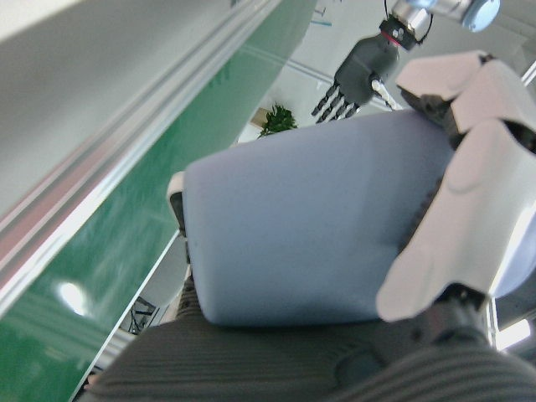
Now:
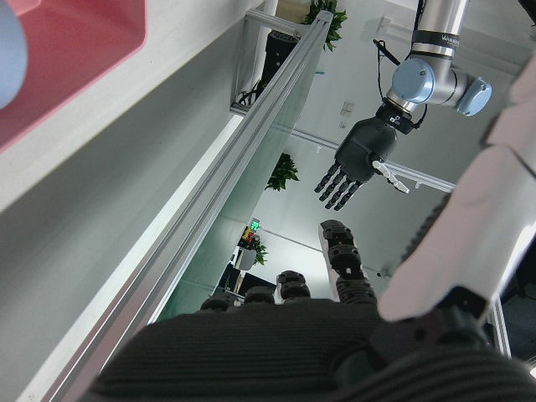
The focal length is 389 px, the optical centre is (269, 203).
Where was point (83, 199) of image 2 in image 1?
[69, 74]
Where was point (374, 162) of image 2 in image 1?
[374, 83]
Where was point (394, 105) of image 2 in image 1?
[398, 20]
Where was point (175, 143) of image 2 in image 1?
[170, 47]
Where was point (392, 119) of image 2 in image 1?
[395, 33]
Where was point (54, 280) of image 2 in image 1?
[39, 155]
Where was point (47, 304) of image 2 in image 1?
[32, 180]
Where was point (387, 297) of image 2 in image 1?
on the gripper
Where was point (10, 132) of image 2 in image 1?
out of view
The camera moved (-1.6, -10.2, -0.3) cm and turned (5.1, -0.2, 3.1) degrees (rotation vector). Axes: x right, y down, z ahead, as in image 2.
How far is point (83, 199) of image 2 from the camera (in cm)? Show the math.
Same point in image 1: (69, 74)
Lens distortion: small
Without the rotation = (69, 74) rotated by (-5.1, 0.2, -3.1) degrees = (70, 122)
Parallax in y = 122 - 199 = -77 px
Pixels from centre = 122 - 203 = -81 px
Depth = (focal length * move down - pixels from centre * move ahead) / parallax = (389 * (-10.2) - (-81) * (-0.3)) / (-77) = (-3967.8 - 24.3) / (-77) = -3992.1 / (-77) = 51.8 cm
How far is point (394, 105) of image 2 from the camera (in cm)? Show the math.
Same point in image 1: (398, 20)
Lens distortion: small
Without the rotation = (398, 20) rotated by (-5.1, 0.2, -3.1) degrees = (386, 54)
Parallax in y = 54 - 105 = -51 px
Pixels from centre = 54 - 203 = -149 px
Depth = (focal length * move down - pixels from centre * move ahead) / parallax = (389 * (-10.2) - (-149) * (-0.3)) / (-51) = (-3967.8 - 44.7) / (-51) = -4012.5 / (-51) = 78.7 cm
